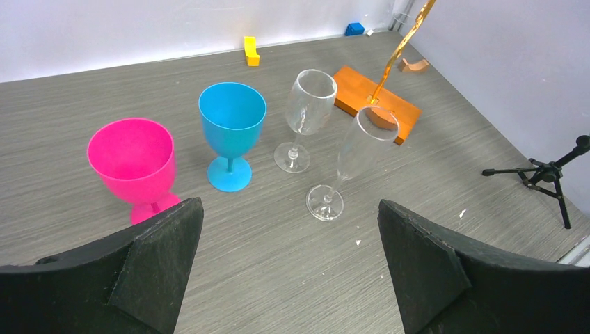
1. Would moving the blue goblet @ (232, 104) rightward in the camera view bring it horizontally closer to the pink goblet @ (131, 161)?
No
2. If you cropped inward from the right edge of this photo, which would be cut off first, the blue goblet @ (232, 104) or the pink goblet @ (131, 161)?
The blue goblet
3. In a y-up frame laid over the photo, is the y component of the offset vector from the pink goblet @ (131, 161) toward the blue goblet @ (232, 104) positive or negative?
Positive
